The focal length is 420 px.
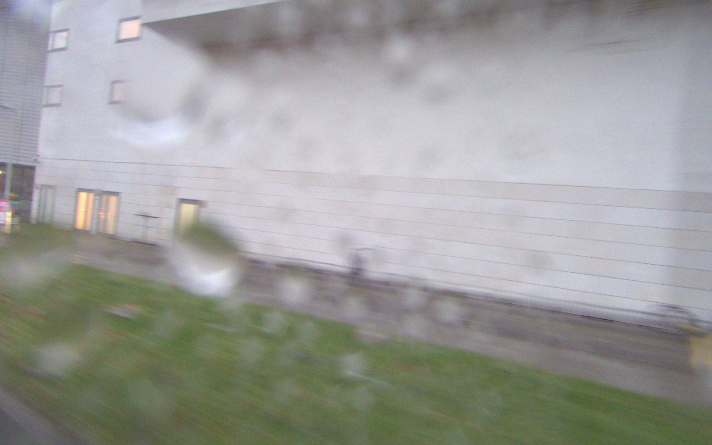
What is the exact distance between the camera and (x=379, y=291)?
39.8 ft

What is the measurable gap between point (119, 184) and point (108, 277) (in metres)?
14.2

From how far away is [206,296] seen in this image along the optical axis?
7.23m

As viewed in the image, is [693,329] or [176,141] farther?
[176,141]

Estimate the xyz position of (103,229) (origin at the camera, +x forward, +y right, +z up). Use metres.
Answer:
(20.48, -12.38, -0.36)

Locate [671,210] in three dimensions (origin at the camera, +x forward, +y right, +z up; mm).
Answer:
(10690, 8031, 291)

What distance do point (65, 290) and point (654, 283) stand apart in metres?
12.9

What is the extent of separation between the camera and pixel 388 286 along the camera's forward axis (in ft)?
44.1

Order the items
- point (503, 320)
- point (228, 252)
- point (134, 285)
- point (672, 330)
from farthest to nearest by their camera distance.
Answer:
point (228, 252) > point (672, 330) > point (503, 320) > point (134, 285)

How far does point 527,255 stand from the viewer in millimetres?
12046

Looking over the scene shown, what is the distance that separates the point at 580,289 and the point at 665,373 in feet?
17.9

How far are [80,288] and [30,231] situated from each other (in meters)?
16.7

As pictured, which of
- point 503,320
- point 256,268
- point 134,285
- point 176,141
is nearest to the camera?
point 134,285

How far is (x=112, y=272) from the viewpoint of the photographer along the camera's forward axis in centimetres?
865

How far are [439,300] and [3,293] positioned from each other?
357 inches

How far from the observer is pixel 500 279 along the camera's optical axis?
485 inches

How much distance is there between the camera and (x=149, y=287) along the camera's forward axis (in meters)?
7.39

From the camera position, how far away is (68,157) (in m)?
22.2

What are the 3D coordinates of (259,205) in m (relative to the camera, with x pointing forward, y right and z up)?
(16.42, -3.80, 0.60)

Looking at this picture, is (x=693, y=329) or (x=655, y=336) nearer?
(x=693, y=329)

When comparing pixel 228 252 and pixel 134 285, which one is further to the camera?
pixel 228 252

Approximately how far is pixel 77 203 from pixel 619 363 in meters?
24.1

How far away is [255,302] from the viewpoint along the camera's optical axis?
22.9 ft
